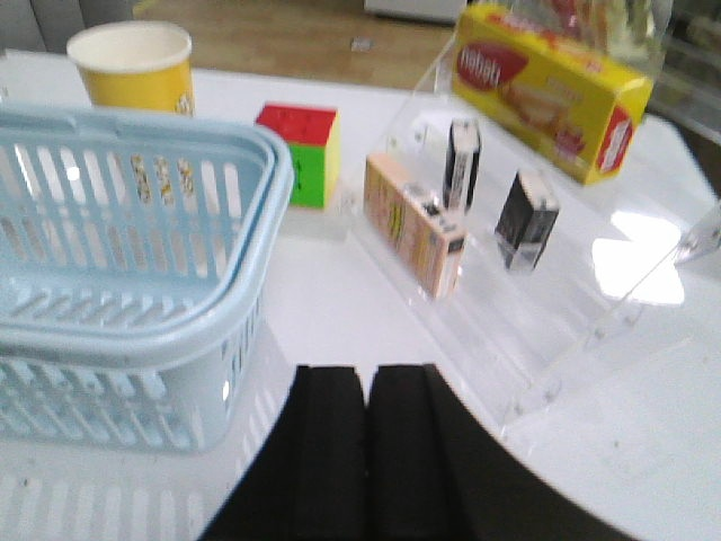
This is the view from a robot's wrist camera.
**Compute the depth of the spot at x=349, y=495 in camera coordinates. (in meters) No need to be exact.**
0.08 metres

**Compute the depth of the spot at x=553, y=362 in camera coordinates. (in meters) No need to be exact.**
0.51 metres

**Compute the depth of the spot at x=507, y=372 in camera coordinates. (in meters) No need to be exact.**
0.49 metres

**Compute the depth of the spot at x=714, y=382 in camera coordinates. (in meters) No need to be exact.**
0.49 metres

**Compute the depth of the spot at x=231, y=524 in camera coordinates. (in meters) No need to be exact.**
0.07 metres

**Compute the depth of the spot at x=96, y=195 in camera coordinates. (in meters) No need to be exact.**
0.48 metres

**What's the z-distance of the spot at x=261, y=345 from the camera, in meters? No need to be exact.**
0.50 metres

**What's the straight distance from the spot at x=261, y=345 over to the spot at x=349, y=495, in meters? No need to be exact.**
0.43 metres

